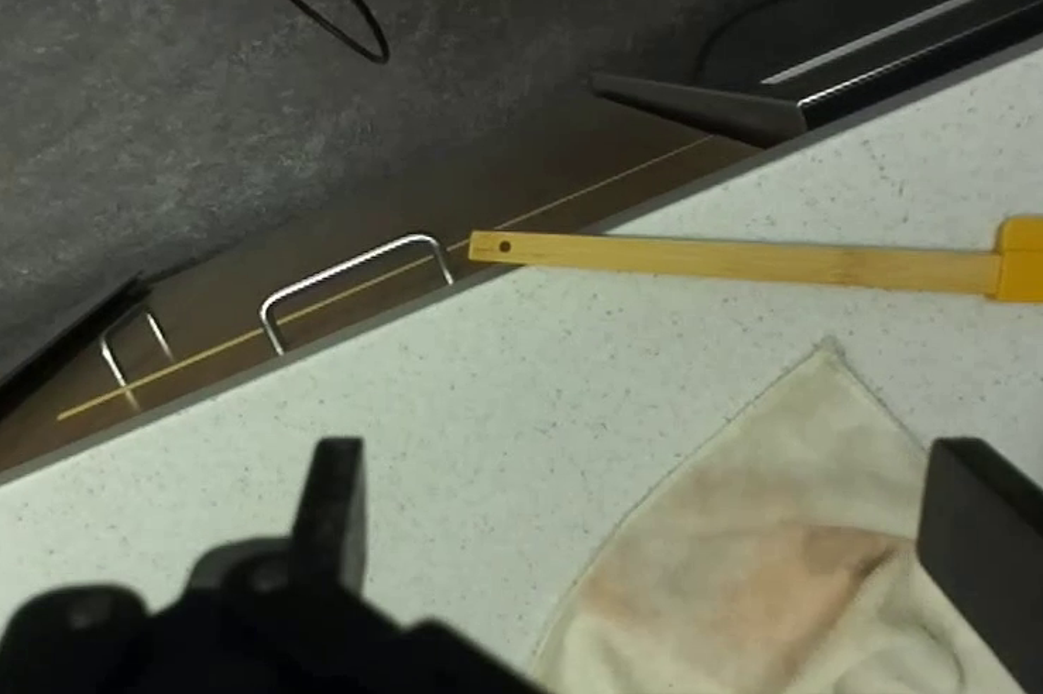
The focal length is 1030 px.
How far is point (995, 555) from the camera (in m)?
0.14
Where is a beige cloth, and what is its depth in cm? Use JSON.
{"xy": [757, 595], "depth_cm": 48.7}
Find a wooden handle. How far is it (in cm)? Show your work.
Position in the image: (751, 261)
Opposite edges: (469, 249), (997, 274)
Apparent size = sqrt((997 - 469)^2 + (274 - 249)^2) = 529 px
Real size ≈ 22.2 cm
Depth = focal length * real size / apparent size = 1030 * 22.2 / 529 = 43.2 cm
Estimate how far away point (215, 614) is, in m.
0.11
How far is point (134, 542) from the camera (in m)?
0.48
